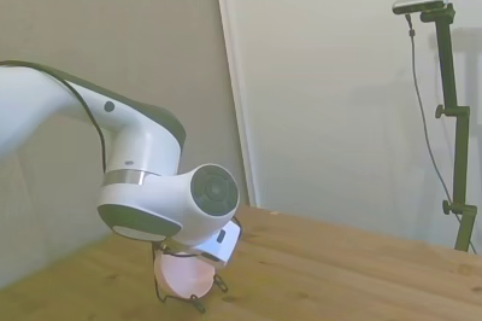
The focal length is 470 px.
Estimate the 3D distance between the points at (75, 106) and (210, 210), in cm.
20.6
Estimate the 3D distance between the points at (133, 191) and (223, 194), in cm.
11.3
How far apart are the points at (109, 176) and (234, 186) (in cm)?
16.2
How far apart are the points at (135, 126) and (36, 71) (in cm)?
14.6
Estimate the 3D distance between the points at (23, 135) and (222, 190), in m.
0.24
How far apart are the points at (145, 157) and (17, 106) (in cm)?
17.7
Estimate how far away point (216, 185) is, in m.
0.61
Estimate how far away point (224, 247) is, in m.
0.74
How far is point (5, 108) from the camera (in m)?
0.47
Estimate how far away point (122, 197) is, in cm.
59.0
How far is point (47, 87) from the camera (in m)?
0.52
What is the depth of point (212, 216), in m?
0.60
